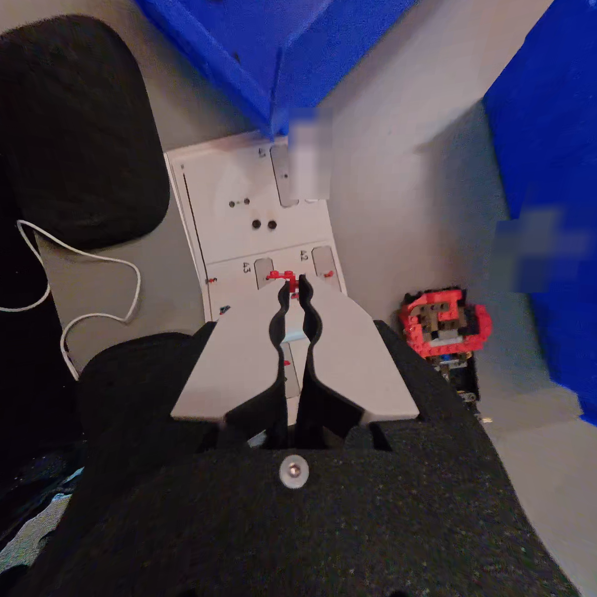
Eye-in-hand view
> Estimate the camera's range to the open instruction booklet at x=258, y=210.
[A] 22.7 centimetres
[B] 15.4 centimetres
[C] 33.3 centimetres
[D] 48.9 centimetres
[A] 22.7 centimetres
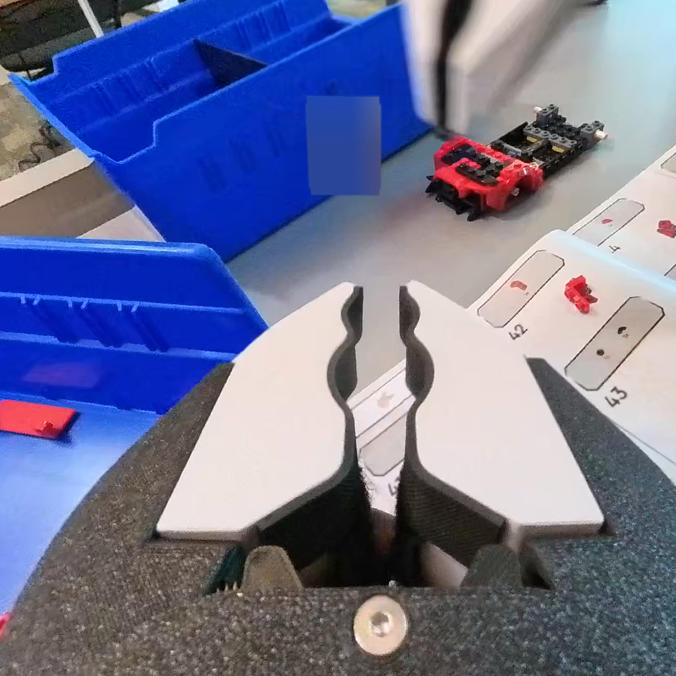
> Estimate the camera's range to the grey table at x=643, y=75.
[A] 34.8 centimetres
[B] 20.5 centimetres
[A] 34.8 centimetres
